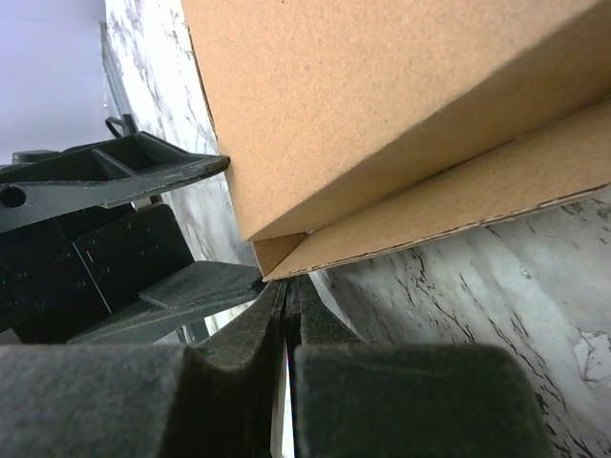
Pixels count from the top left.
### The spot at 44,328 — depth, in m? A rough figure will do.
0.17 m

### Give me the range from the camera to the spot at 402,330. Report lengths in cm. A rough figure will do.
12 cm

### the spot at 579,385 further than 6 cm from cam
yes

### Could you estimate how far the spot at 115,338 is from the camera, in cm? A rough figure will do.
16 cm

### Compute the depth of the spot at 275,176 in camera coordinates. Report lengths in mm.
104 mm

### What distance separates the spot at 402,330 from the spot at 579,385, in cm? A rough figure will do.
5 cm

